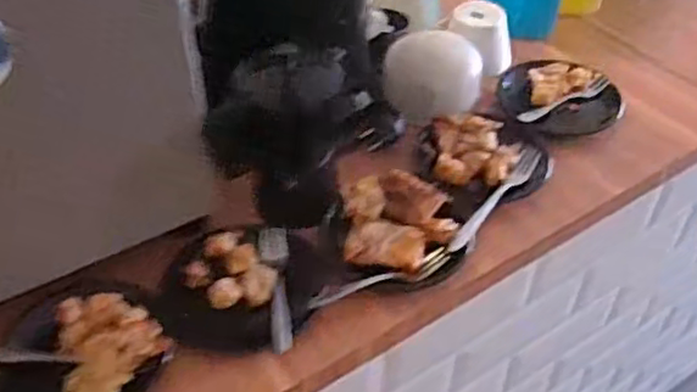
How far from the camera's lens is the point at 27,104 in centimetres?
63.6

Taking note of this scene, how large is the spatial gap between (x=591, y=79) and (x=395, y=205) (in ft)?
1.057

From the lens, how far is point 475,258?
2.232 feet

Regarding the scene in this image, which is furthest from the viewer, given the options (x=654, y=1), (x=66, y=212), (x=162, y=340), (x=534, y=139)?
(x=654, y=1)

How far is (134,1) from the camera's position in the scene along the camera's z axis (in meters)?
0.654

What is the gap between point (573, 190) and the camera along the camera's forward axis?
735 mm

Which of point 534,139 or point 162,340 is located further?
point 534,139

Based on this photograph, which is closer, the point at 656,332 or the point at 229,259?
the point at 229,259

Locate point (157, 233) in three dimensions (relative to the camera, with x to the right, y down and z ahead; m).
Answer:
(-0.184, 0.036, 0.699)

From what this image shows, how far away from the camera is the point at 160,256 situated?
2.259 feet

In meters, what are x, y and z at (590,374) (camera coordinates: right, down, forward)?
(0.383, 0.283, 1.146)

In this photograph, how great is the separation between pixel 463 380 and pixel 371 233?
0.853 ft

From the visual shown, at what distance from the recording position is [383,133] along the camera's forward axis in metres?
0.776

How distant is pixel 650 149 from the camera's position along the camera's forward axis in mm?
800

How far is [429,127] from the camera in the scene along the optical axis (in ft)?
2.616

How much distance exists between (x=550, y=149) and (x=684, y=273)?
1.525ft

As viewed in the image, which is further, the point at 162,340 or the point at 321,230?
the point at 321,230

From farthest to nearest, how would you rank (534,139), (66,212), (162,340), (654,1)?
(654,1) → (534,139) → (66,212) → (162,340)

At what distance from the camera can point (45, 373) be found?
1.931 ft

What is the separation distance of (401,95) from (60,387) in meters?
0.468

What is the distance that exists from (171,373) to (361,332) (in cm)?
16.3

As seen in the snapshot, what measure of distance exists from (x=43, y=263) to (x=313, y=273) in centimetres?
24.9

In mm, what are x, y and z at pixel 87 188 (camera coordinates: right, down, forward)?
(-245, -7, 676)
